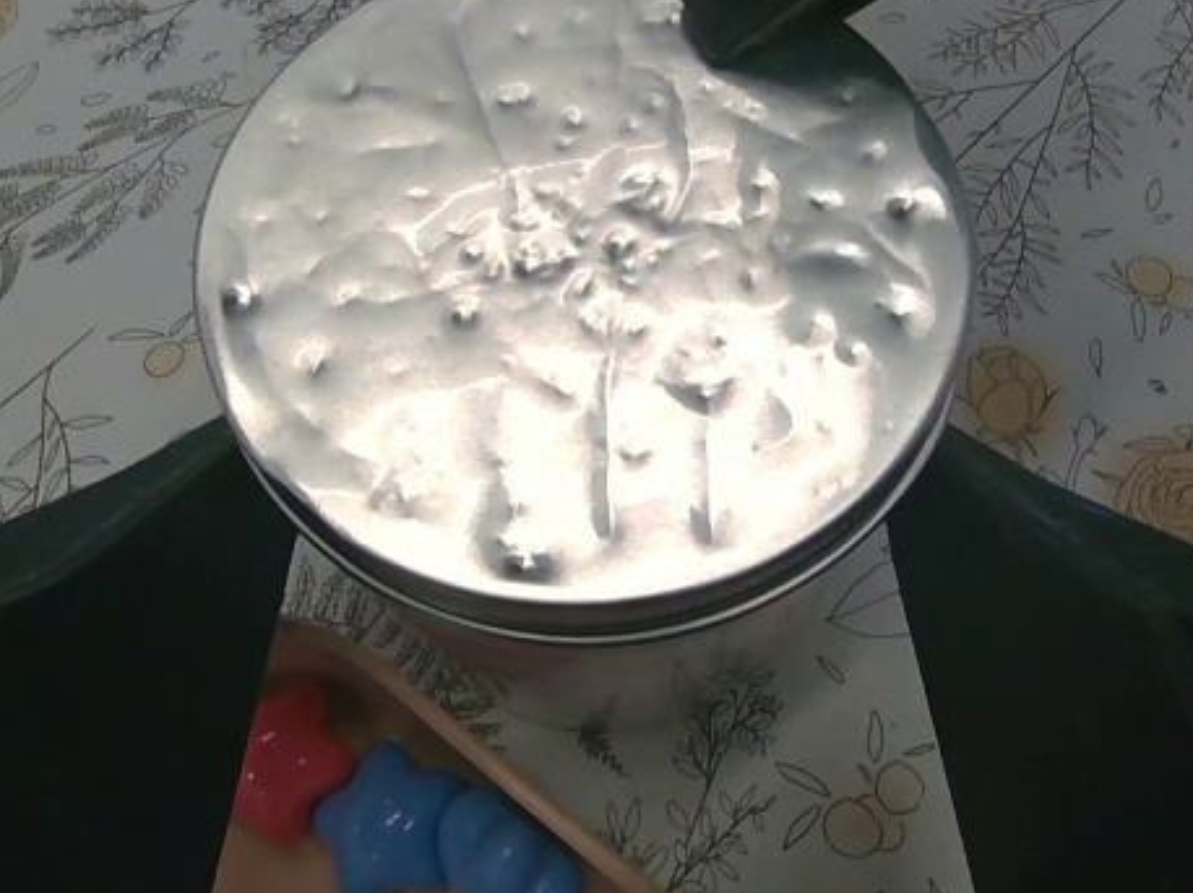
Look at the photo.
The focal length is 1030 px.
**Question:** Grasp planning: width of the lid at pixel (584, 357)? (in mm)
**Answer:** 83mm.

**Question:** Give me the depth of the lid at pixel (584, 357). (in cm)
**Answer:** 10.3cm.

